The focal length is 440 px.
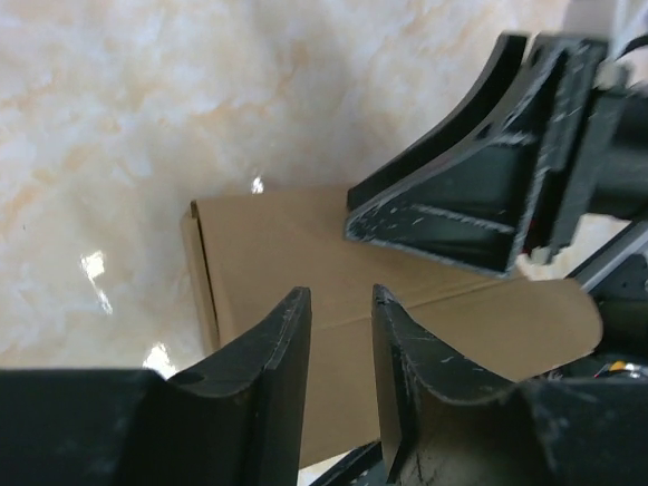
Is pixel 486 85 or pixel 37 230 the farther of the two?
pixel 37 230

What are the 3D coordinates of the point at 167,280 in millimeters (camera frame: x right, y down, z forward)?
(-96, 23, 270)

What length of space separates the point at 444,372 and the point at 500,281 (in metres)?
0.186

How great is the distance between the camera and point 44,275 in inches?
9.59

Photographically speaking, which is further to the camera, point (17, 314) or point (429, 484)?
point (17, 314)

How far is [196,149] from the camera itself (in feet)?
0.910

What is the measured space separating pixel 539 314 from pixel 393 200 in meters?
0.109

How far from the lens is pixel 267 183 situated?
29.6cm

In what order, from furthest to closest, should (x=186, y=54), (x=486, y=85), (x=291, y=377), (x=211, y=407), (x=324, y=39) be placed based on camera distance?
(x=324, y=39) → (x=186, y=54) → (x=486, y=85) → (x=291, y=377) → (x=211, y=407)

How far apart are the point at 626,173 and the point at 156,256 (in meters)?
0.250

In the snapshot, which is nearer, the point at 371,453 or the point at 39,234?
the point at 39,234

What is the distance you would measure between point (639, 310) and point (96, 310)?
1.436 ft

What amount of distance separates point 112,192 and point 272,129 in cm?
10.9

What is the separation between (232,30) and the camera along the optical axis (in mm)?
287

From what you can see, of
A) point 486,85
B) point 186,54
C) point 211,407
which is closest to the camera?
point 211,407

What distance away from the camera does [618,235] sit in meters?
0.457

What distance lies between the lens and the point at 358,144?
32.5 cm

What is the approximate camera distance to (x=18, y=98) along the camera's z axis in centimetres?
23.9

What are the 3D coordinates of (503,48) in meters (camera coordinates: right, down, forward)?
(0.087, -0.094, 0.206)

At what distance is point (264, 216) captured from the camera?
24.6 cm

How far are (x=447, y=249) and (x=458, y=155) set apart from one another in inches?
1.86

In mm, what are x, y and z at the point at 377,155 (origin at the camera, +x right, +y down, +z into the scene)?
(41, -67, 333)

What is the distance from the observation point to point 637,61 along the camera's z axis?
1.547 ft
